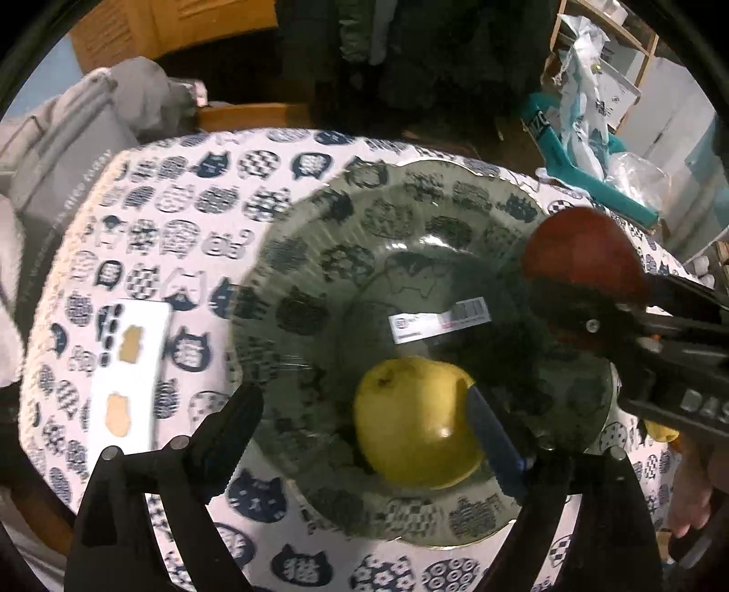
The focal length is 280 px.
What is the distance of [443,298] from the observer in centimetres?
20.0

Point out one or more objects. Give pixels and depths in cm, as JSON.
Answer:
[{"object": "yellow-green pear", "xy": [415, 424], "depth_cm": 11.0}, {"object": "white barcode label", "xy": [440, 319], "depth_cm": 19.4}, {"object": "white phone", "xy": [128, 364], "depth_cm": 15.6}]

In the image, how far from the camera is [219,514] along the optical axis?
12.9cm

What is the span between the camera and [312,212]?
208 mm

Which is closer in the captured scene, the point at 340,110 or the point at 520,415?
the point at 520,415

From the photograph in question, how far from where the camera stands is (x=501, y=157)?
0.490m

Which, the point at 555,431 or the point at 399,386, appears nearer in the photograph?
the point at 399,386

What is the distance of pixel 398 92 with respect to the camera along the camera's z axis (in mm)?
340

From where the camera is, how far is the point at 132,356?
0.521 feet

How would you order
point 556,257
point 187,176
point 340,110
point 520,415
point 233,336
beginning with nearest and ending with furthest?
1. point 556,257
2. point 233,336
3. point 520,415
4. point 187,176
5. point 340,110

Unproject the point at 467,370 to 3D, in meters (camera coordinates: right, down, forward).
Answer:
(0.073, 0.044, 0.183)

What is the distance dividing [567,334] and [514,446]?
0.172 ft

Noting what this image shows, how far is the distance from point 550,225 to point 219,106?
0.787m

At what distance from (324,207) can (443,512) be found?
0.241 meters

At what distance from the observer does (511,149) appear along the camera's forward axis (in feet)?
1.473

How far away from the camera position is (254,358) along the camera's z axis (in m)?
0.154

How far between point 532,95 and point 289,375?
2.083 ft

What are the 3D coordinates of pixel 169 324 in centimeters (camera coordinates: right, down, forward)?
(-15.1, 1.4, 18.1)
